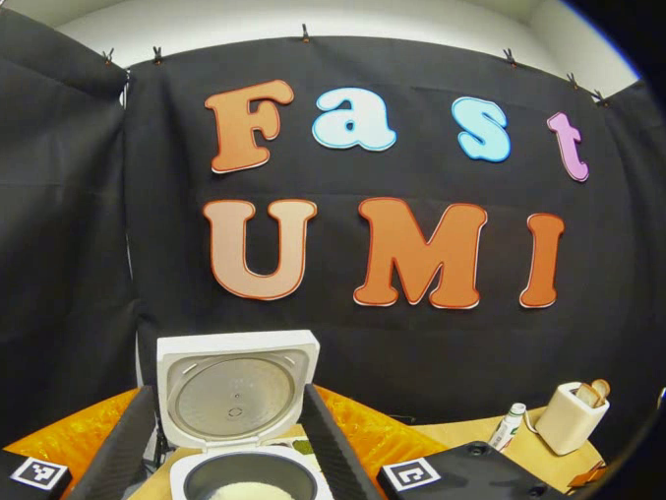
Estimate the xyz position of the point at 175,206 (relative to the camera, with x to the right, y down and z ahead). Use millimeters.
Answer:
(-459, -155, 838)

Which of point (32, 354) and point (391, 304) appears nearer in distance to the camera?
point (32, 354)

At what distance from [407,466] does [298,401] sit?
43.1 cm

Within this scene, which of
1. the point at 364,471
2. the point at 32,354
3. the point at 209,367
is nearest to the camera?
the point at 364,471

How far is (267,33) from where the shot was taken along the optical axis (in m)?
0.827

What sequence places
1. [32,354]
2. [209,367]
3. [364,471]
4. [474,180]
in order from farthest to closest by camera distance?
[474,180], [32,354], [209,367], [364,471]

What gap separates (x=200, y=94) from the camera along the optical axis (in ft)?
2.657

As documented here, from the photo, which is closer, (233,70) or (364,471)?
(364,471)

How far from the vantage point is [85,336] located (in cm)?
60.5

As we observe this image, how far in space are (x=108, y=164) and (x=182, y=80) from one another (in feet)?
1.340

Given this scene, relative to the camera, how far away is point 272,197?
0.819 metres

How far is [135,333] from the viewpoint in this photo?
32.45 inches

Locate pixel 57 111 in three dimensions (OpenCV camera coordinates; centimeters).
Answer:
(-66.6, -44.3, 50.5)

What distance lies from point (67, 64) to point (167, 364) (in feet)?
3.111

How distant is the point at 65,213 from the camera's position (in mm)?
566

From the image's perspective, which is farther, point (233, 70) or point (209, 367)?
point (233, 70)

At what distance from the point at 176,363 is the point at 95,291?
561mm

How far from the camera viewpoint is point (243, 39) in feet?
2.702

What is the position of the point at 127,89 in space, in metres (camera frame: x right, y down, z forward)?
(-0.645, -0.662, 0.780)

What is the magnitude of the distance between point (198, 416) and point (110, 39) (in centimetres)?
143.3

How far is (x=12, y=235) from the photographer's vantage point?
0.399 meters

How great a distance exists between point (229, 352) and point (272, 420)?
0.197 meters

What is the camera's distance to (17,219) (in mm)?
413
